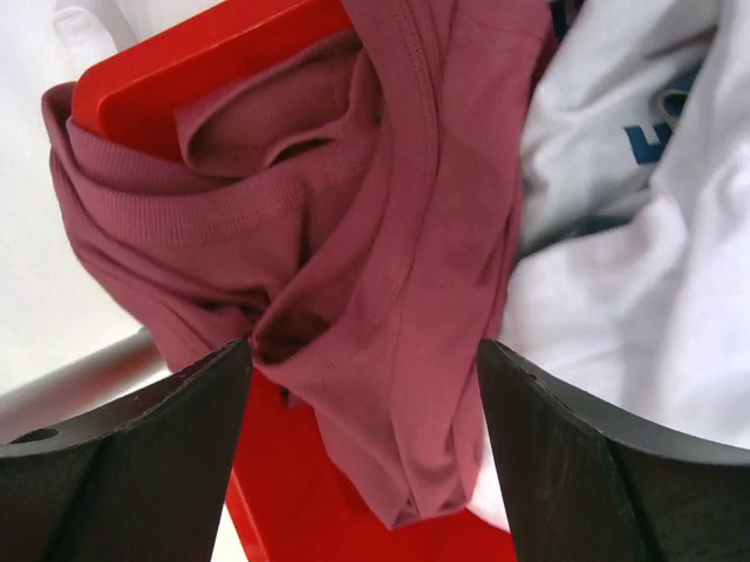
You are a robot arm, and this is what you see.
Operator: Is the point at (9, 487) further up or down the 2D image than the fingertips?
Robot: Down
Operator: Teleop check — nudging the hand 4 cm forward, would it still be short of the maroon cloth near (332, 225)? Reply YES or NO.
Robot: YES
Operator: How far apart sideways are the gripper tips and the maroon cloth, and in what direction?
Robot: Left by 1.5 cm
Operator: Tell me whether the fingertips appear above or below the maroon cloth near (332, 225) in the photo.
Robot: Below
